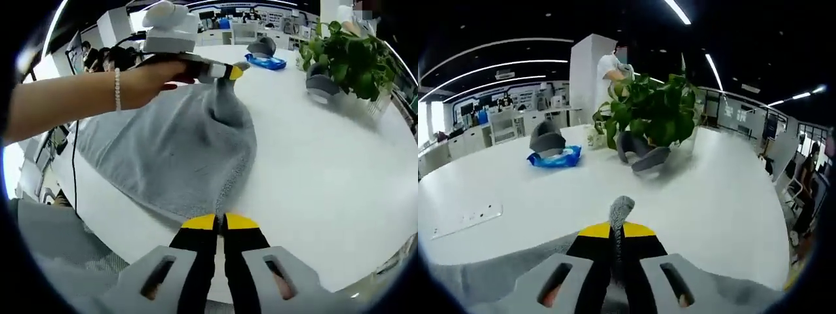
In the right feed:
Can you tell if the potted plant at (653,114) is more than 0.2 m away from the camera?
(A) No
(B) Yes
(B)
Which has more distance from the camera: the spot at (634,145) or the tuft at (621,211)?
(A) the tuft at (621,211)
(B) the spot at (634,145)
(B)
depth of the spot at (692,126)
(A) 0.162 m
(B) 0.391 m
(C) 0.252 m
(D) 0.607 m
(B)
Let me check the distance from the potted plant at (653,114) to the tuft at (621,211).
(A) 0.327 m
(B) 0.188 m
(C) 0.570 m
(A)
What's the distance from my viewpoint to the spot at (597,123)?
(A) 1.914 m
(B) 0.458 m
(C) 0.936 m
(B)
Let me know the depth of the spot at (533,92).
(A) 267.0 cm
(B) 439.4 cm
(B)
